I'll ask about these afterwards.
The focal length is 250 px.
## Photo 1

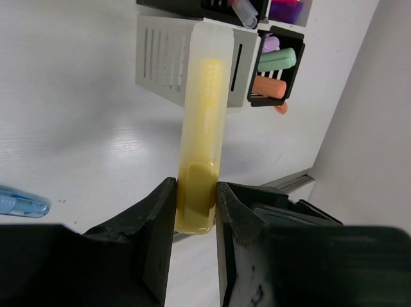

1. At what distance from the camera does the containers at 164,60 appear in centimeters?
24.2
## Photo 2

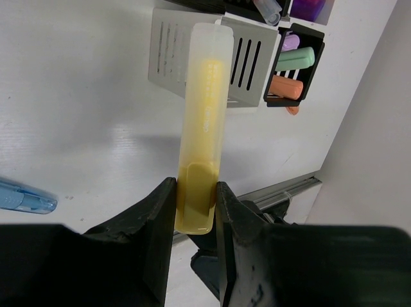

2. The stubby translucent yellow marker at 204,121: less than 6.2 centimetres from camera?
Nope.
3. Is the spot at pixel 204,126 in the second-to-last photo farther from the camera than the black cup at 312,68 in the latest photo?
Nope.
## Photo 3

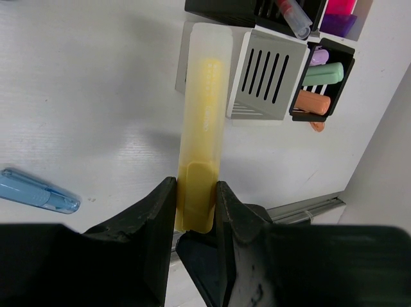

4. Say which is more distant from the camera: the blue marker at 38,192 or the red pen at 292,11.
blue marker
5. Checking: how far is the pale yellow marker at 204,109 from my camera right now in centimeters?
13.4
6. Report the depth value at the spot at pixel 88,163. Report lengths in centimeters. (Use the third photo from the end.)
30.2
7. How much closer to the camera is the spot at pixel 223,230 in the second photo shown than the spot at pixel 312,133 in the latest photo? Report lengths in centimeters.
43.2
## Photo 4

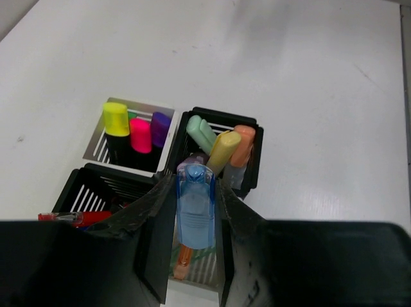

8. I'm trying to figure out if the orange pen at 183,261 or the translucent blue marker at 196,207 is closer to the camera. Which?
translucent blue marker
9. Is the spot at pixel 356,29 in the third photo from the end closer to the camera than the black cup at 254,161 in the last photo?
Nope.
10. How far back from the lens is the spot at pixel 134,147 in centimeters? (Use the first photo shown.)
33.4
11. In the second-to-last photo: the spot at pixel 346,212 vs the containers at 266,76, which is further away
spot at pixel 346,212
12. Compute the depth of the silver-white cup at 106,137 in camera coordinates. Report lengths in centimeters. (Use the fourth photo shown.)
27.6
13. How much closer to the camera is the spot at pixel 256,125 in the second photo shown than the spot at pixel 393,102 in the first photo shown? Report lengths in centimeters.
20.7
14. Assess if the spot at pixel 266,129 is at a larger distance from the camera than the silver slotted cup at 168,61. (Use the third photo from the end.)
Yep.
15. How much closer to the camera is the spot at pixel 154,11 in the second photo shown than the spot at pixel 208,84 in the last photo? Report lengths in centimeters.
16.2
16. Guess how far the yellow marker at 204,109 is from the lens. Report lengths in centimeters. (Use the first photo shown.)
13.4
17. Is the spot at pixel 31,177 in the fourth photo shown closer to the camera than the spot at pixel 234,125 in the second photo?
Yep.
